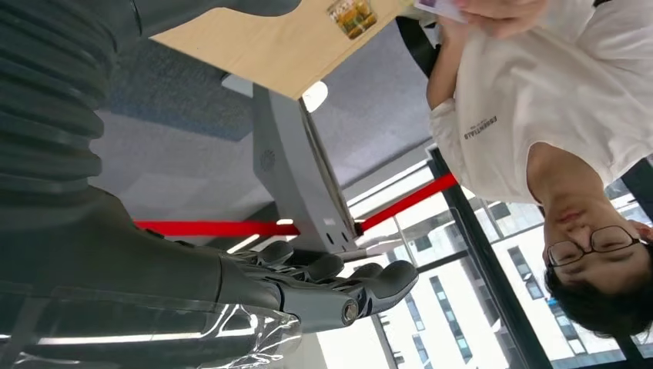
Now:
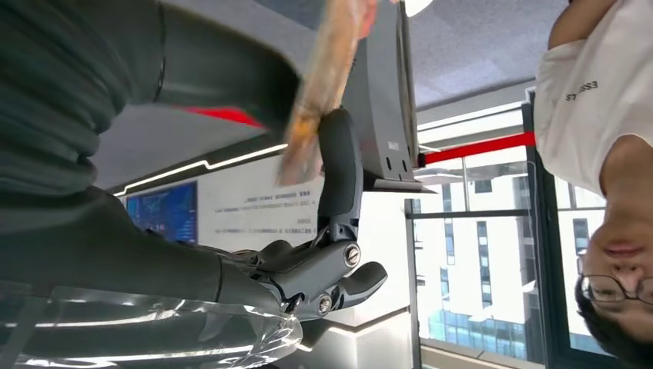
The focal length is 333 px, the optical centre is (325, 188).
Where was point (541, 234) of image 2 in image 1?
[486, 269]
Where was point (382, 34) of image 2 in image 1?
[292, 130]
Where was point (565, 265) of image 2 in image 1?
[517, 294]
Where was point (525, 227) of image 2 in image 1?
[472, 269]
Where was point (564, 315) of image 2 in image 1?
[537, 344]
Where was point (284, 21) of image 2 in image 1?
[200, 139]
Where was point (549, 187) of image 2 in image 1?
[476, 226]
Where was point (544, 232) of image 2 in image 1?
[487, 267]
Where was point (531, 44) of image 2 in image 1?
[415, 113]
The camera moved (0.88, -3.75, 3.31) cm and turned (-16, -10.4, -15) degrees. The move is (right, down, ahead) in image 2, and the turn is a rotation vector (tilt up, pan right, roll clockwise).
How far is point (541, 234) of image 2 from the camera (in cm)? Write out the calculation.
Match in image 1: (486, 269)
Lens distortion: small
Without the rotation = (486, 269) rotated by (16, 10.4, 15) degrees = (541, 228)
Parallax in y = 228 − 234 = -6 px, too small to triangulate
Depth ≈ 286.7 cm
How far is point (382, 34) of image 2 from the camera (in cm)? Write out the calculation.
Match in image 1: (292, 130)
Lens distortion: small
Without the rotation = (292, 130) rotated by (16, 10.4, 15) degrees = (383, 28)
Parallax in y = 28 − 34 = -6 px, too small to triangulate
Depth ≈ 131.4 cm
